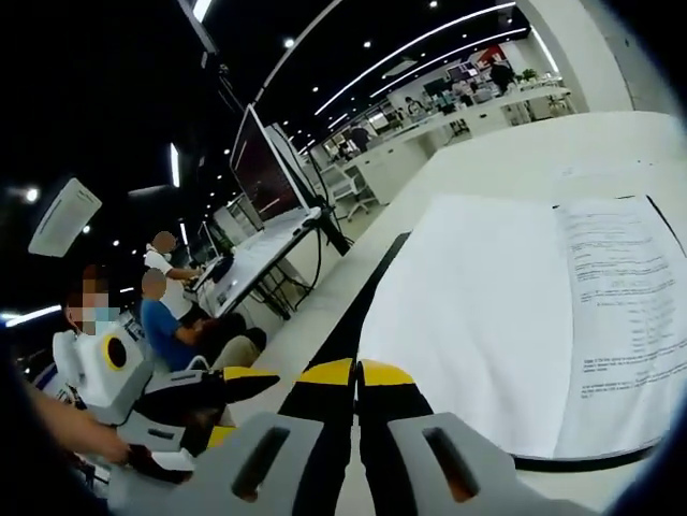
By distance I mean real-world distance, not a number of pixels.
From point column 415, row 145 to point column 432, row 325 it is 2683 mm.
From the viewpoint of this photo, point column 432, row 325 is 222 mm away.
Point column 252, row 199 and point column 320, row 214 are 305 mm apart.
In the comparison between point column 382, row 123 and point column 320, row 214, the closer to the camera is point column 320, row 214.
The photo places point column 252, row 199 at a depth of 580 mm.
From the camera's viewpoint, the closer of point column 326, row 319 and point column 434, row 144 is point column 326, row 319.
